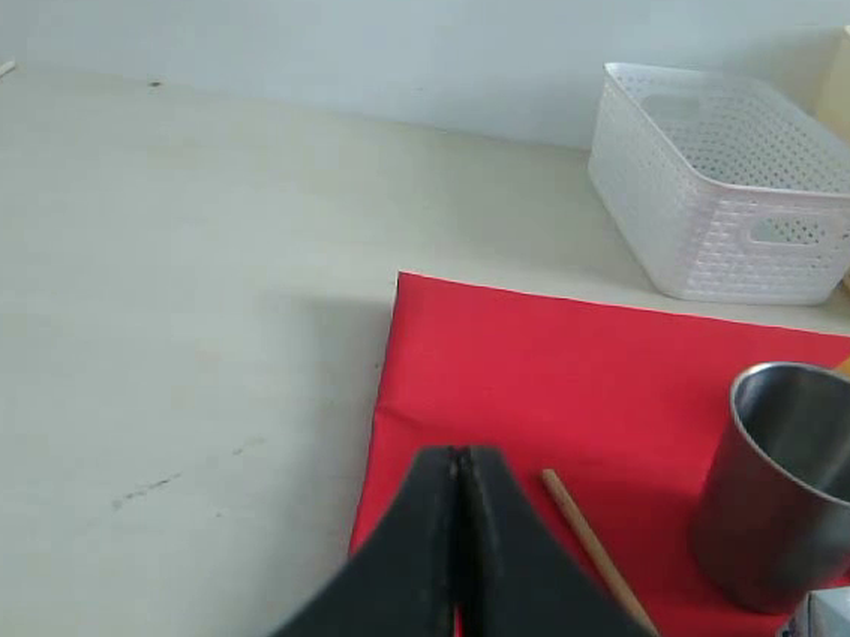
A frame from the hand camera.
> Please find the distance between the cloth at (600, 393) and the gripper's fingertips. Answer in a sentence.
The cloth sits 280 mm from the gripper's fingertips.
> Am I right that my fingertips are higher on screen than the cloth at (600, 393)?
No.
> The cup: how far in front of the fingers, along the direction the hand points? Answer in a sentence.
Ignoring sideways offset, the cup is ahead of the fingertips along the tool axis by 175 mm.
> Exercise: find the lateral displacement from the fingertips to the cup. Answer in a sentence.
To be in line with the cup, the fingertips should slide 155 mm to the right.
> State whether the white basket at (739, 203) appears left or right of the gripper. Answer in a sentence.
The lateral correction needed for the white basket is to the right.
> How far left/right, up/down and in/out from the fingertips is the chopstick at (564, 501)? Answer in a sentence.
The hand-frame displacement from the fingertips to the chopstick at (564, 501) is 47 mm to the right, 126 mm down and 177 mm forward.
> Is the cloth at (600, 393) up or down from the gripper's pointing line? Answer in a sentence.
To aim directly at the cloth at (600, 393), the end effector must shift, in its own frame, down.
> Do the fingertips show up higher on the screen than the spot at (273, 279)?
No.
